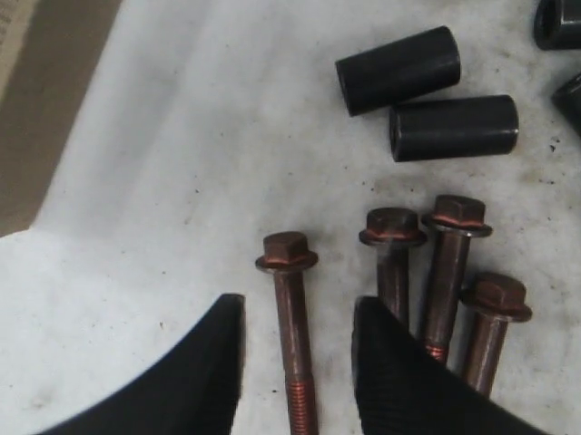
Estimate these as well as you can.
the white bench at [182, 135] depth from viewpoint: 152 mm
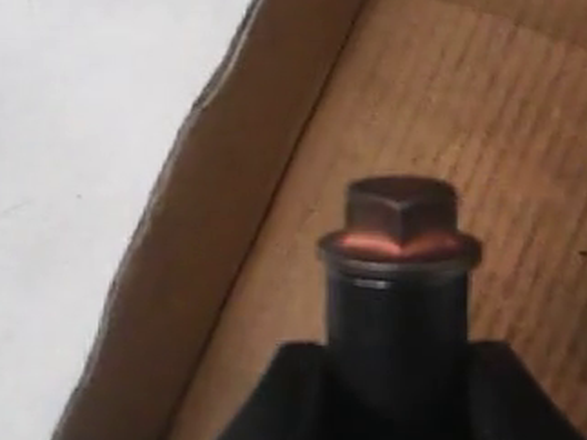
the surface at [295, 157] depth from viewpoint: 204 mm
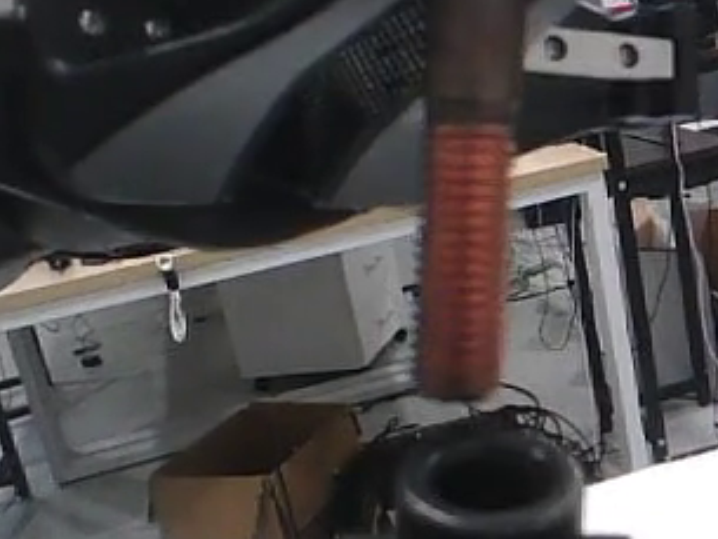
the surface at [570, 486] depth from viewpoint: 105 mm
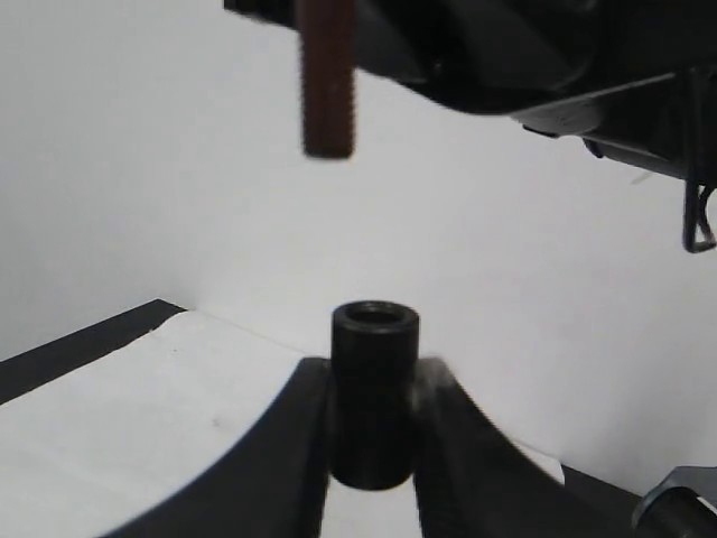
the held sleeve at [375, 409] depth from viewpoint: 101 mm
